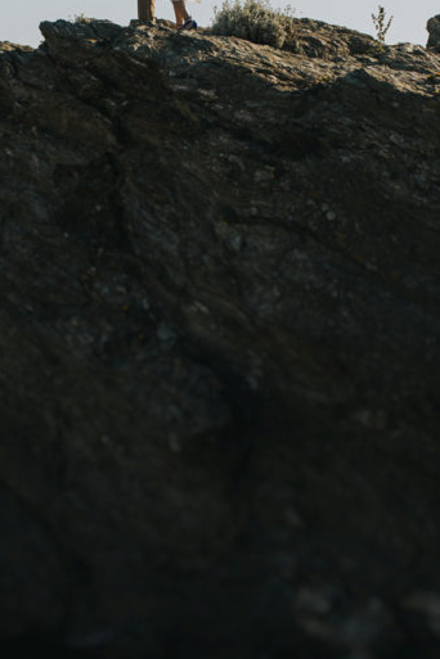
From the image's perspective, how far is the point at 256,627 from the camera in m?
15.5

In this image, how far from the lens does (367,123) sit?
19.0 m

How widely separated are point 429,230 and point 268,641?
7140 millimetres

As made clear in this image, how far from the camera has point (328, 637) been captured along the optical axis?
14992mm

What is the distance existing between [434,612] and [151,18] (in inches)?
551

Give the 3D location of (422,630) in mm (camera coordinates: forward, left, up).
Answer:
(14963, -2693, -4010)

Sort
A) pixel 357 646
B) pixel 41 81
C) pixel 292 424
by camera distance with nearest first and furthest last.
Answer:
pixel 357 646
pixel 292 424
pixel 41 81

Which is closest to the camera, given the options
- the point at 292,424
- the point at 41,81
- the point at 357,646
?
the point at 357,646

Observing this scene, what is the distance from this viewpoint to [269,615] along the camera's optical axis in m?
15.5

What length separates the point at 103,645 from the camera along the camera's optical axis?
1607 cm

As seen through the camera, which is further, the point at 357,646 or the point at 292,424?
the point at 292,424

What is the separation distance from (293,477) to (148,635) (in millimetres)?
3196

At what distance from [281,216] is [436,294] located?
286cm

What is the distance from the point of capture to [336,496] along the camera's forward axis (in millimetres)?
16538

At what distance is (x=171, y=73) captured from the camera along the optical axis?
19621mm

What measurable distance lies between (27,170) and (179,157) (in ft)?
10.6

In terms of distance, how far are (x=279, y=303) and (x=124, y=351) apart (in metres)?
2.69

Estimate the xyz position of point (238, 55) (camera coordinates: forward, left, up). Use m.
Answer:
(20.21, -0.32, 4.91)

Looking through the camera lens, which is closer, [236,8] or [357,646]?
[357,646]

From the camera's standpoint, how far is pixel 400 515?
635 inches

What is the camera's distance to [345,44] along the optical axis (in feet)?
77.7

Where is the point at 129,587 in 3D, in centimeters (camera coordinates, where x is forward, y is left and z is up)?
(1653, 135, -385)

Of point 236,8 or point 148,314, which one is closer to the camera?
point 148,314
